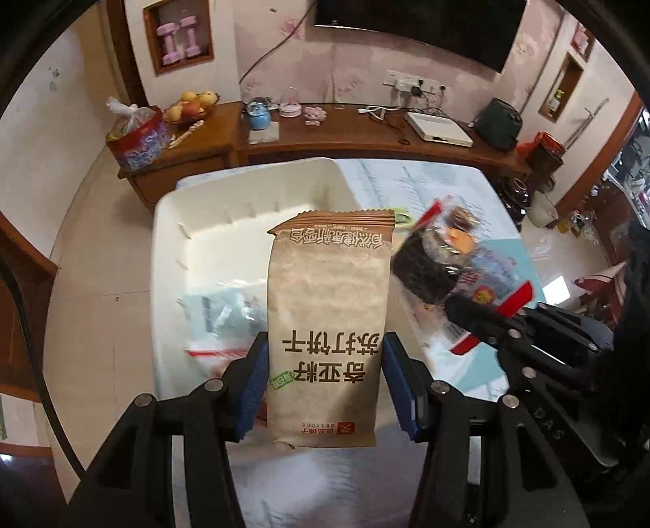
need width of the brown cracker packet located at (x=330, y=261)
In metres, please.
0.06m.
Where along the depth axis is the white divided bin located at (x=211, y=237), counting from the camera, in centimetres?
35cm.
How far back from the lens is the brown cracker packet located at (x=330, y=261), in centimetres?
12cm.
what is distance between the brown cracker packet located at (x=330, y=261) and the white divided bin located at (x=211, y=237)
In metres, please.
0.28m.
